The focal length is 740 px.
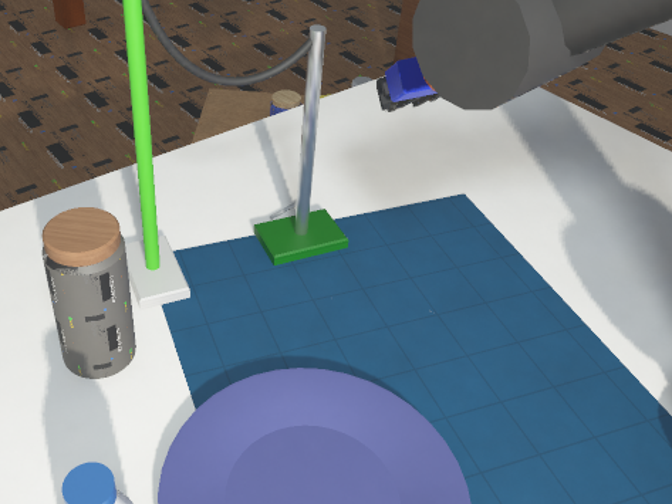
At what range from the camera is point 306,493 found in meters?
0.591

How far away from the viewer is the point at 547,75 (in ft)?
1.644

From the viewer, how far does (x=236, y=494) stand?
0.582 meters

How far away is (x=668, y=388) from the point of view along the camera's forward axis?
2.371 feet

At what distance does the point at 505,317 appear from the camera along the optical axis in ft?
2.524

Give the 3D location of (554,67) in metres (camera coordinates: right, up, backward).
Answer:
(0.143, 0.122, -0.498)

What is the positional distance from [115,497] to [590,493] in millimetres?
388

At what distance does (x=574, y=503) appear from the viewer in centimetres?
61.9

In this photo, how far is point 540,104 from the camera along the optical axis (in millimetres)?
1117

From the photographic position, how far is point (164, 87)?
2.741m

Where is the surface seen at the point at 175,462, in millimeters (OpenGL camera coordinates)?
(-128, -166, -583)

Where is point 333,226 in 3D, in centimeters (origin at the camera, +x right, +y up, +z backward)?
(-0.4, 2.9, -82.9)

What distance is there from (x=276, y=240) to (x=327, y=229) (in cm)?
6.1

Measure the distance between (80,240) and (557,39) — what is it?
14.78 inches

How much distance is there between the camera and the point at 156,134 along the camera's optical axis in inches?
98.02
